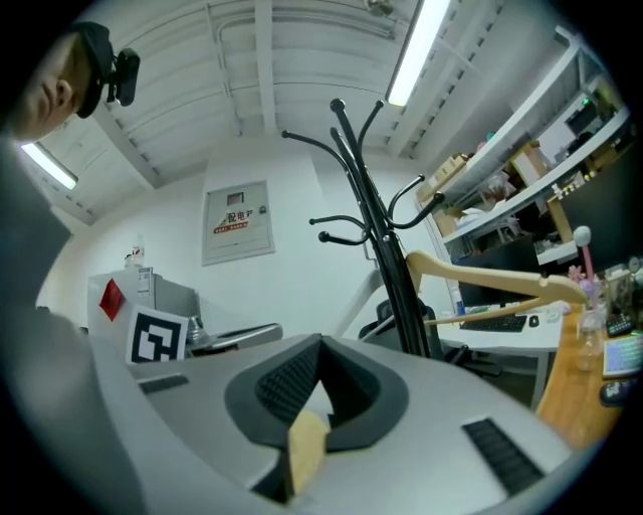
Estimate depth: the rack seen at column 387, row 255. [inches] ~11.2 in.
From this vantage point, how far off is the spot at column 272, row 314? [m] ~0.769 m.
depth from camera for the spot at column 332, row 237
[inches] ~10.7 in.
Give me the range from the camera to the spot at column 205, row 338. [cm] ~14.1 cm.
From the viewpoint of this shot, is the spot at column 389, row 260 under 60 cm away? Yes.
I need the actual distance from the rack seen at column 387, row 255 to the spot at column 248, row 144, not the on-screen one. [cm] ~154.6 cm.
